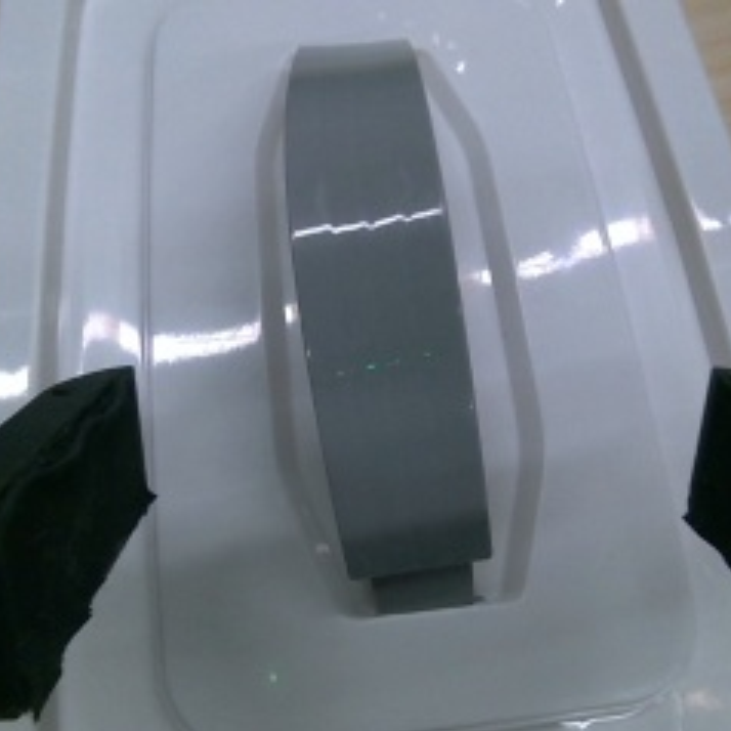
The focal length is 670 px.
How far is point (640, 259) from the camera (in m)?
0.150
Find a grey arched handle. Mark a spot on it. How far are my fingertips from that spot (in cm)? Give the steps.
Where the fingertips would meet: at (419, 413), depth: about 11.4 cm
Grey arched handle: at (363, 185), depth: about 10.7 cm
Forward = object depth - fingertip depth = 10.7 - 11.4 = -0.7 cm
Right of the fingertips: about -0.9 cm
Down from the fingertips: about -3.7 cm
Distance = sqrt(forward^2 + right^2 + down^2) = sqrt((-0.7)^2 + (-0.9)^2 + (-3.7)^2) = 3.9 cm
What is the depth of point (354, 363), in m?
0.102
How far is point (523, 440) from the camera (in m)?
0.135
